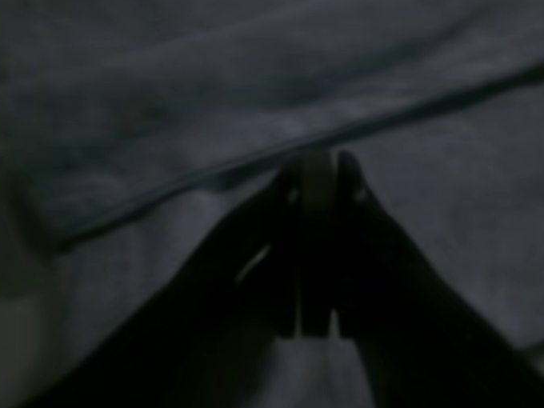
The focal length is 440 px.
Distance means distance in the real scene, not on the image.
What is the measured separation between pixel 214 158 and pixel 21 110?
0.072m

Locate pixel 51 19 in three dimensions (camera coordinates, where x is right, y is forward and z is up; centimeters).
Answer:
(-8.1, 17.0, 6.9)

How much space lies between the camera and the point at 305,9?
0.158 meters

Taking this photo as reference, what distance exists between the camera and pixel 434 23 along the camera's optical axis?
0.152 m

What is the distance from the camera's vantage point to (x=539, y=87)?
14.9 cm

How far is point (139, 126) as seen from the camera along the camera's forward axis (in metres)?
0.156

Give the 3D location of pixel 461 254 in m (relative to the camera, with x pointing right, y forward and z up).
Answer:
(0.062, 0.136, -0.017)

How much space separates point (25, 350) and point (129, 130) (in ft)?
0.257

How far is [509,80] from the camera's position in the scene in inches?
5.81

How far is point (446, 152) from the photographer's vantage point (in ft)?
0.472

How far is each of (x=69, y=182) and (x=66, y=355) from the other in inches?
2.21

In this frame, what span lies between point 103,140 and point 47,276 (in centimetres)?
4.8

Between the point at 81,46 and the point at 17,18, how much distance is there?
29 millimetres

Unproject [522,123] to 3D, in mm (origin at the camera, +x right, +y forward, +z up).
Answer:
(88, 145, 28)

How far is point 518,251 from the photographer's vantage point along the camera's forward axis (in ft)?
0.441

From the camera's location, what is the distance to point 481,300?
133 millimetres

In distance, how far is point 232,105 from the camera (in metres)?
0.154

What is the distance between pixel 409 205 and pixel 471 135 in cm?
3.4
